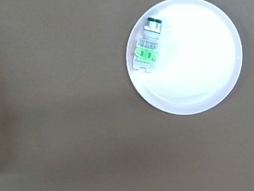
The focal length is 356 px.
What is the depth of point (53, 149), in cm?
61.6
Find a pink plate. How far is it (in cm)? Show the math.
Location: (198, 78)
Endpoints: (126, 56), (242, 56)
Size in pixels = 242 - 126 = 116 px
Real size ~ 18.5 cm
Distance from the camera = focal length * real size / size in pixels = 356 * 18.5 / 116 = 56.8 cm
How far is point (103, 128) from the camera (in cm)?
60.6
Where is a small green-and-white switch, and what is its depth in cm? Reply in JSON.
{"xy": [148, 46], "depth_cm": 54.9}
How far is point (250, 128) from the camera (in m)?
0.598
